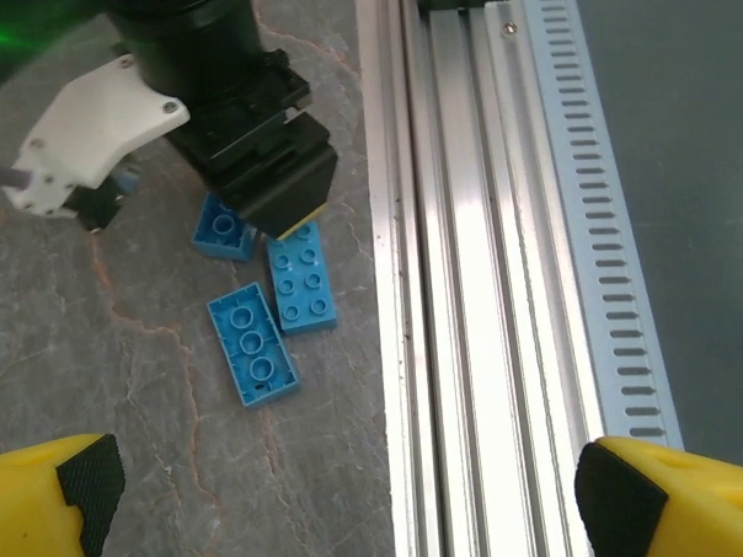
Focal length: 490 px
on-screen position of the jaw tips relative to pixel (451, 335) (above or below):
below
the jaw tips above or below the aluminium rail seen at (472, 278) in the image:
below
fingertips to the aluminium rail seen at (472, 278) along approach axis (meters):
0.20
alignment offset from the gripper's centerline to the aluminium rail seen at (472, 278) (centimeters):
right 8 / down 6
